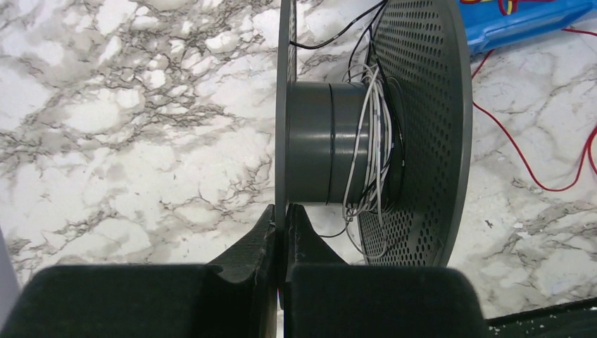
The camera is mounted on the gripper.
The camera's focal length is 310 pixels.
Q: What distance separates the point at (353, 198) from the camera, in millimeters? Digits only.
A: 160
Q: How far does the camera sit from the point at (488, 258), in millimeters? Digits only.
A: 300
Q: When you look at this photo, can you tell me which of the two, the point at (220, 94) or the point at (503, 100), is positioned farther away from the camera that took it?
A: point at (220, 94)
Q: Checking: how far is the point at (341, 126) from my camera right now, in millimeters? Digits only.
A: 150
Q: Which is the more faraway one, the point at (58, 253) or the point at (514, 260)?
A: point at (58, 253)
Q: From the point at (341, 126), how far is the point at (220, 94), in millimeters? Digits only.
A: 231
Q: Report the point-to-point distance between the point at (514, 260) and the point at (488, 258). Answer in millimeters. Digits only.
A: 24
